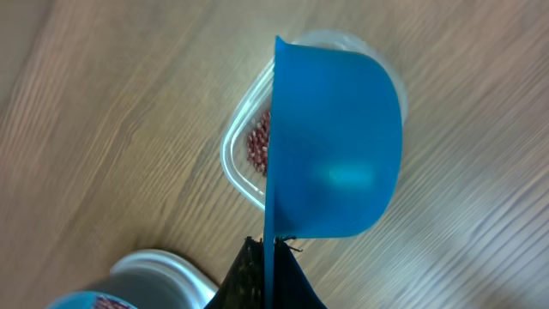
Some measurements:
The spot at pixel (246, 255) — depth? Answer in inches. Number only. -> 3.1
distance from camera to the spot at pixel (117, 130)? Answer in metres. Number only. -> 0.349
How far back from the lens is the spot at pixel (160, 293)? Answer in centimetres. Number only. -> 29.4
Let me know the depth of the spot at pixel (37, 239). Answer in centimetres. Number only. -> 40.0
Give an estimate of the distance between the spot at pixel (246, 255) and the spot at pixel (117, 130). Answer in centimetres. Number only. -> 33.4
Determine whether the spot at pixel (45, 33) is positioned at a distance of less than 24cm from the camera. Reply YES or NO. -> NO
